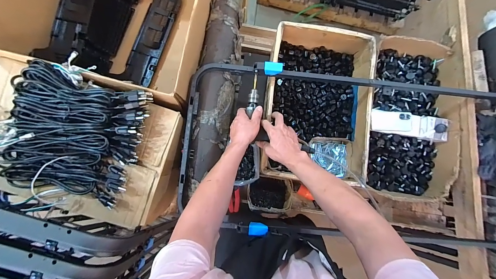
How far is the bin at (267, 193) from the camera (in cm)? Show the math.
Opposite edges: (246, 195), (292, 195)
Actual size ≈ 17.3 cm
Size in pixels = 292 − 246 = 46 px
Focal length ≈ 220 px
Distance from the camera = focal length × actual size ÷ size in pixels = 220 × 17.3 ÷ 46 = 82.7 cm
